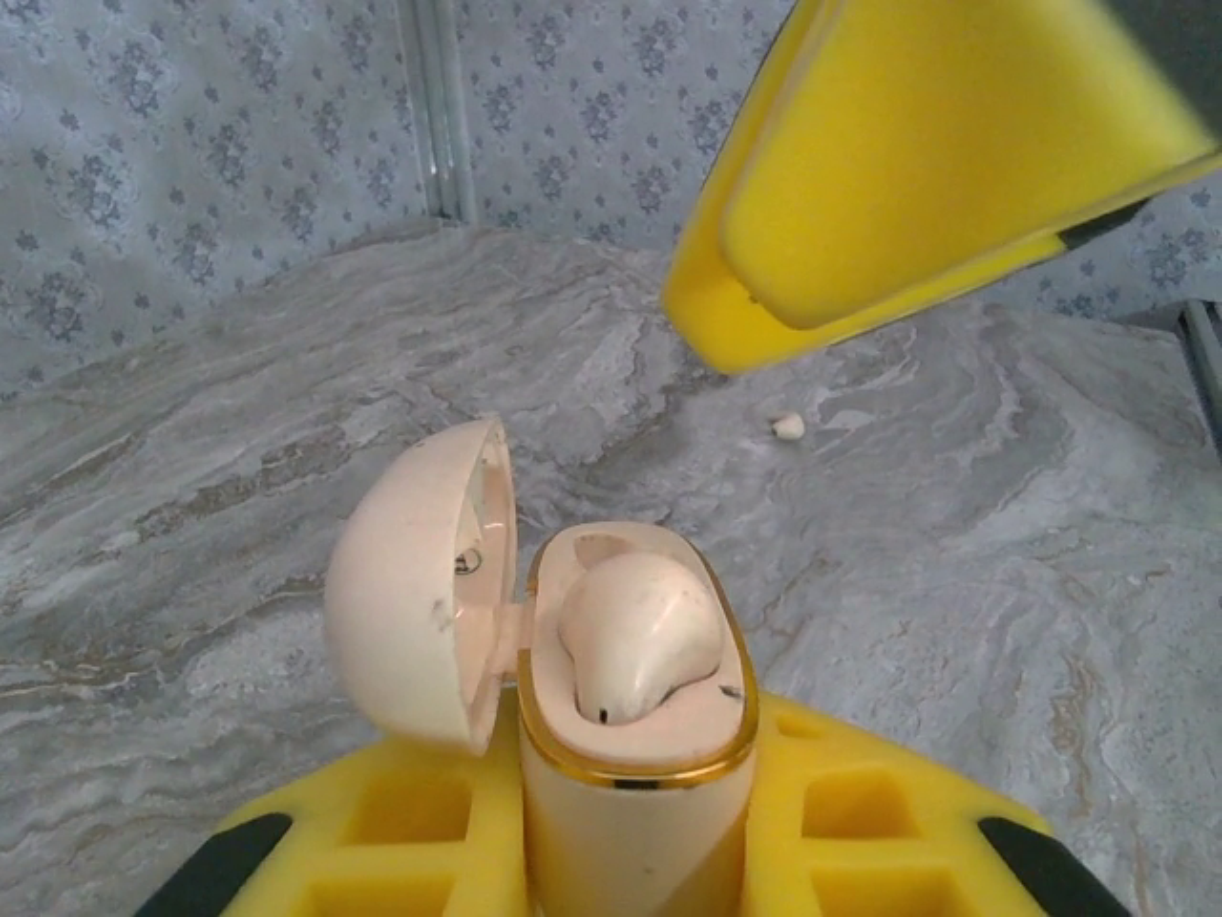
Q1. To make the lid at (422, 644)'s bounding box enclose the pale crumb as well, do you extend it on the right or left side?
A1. right

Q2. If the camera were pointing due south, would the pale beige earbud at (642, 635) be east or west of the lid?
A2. west

